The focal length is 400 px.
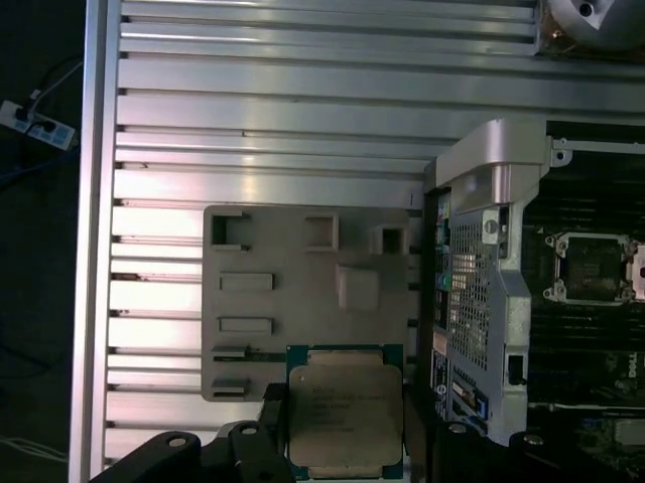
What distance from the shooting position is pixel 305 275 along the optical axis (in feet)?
1.380

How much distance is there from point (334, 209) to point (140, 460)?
0.349 meters

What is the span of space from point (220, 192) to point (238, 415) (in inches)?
9.37

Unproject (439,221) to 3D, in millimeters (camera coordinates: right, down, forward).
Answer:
(121, -26, 404)

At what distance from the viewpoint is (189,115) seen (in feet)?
1.399

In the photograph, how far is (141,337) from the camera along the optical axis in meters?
0.424

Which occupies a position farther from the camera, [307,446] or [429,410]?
[307,446]

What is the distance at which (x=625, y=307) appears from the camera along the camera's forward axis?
1.369 ft

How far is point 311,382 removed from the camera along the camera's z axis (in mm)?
150

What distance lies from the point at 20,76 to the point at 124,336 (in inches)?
48.71

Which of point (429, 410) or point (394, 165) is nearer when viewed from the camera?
point (429, 410)

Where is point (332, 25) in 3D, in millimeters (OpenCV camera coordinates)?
(12, -242, 431)

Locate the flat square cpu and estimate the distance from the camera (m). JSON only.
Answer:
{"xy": [346, 422], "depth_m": 0.149}

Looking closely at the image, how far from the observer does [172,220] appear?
425mm

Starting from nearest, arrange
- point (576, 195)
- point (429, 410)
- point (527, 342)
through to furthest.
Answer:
1. point (429, 410)
2. point (527, 342)
3. point (576, 195)

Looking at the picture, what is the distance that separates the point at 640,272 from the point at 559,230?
0.308ft

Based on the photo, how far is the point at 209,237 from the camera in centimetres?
38.1

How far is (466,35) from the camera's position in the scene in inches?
17.16
